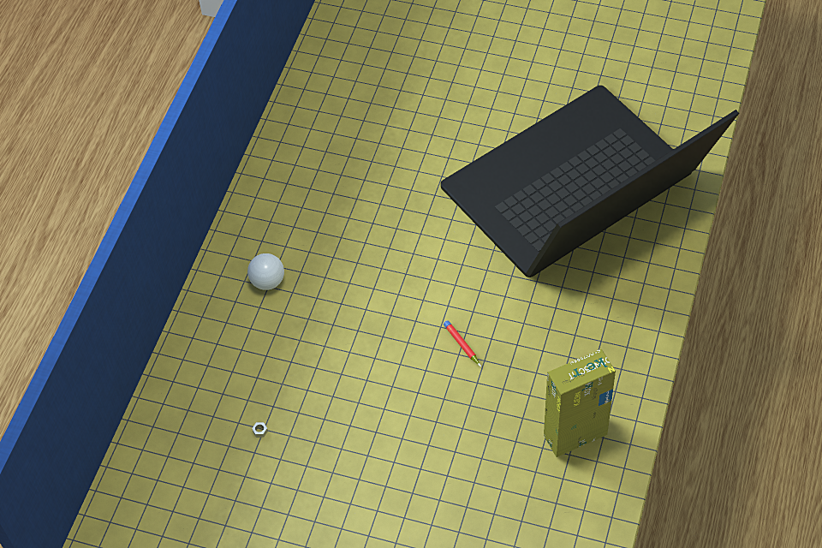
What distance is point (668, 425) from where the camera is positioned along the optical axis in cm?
311.0

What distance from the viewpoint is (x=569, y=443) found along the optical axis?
2233 millimetres

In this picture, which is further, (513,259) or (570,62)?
(570,62)

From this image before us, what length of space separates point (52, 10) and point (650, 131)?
1.843 metres

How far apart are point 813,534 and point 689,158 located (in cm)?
93.9

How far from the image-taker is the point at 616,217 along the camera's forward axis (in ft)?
8.028

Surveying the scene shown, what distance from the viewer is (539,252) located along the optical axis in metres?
2.440

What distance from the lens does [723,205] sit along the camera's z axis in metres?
3.414

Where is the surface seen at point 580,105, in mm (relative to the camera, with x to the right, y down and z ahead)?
(284, -281, 2607)

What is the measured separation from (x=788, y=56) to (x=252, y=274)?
1760 mm

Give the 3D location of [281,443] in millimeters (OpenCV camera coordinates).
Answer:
(-190, 247, 2280)

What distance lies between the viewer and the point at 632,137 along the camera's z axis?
8.410 feet

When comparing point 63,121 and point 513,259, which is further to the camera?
point 63,121

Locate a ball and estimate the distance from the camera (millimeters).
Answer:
[265,271], 2392 millimeters

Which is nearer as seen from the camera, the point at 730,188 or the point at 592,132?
the point at 592,132

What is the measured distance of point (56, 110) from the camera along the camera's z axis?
364.9 centimetres

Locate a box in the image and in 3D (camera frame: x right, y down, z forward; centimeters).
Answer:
[578,402], at (23.0, 17.7, 214.3)

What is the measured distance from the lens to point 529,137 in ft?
8.440

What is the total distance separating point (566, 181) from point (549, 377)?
49.3cm
